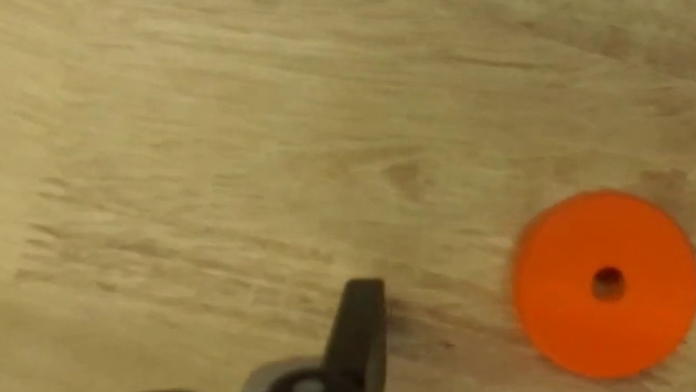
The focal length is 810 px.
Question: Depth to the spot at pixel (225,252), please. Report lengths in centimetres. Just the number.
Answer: 17

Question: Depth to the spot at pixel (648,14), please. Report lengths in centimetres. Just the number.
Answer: 16

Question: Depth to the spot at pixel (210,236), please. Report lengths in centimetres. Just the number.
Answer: 17

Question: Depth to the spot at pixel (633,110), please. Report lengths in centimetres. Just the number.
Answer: 16

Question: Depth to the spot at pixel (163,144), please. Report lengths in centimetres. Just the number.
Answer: 17

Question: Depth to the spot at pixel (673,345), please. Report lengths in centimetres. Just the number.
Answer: 15

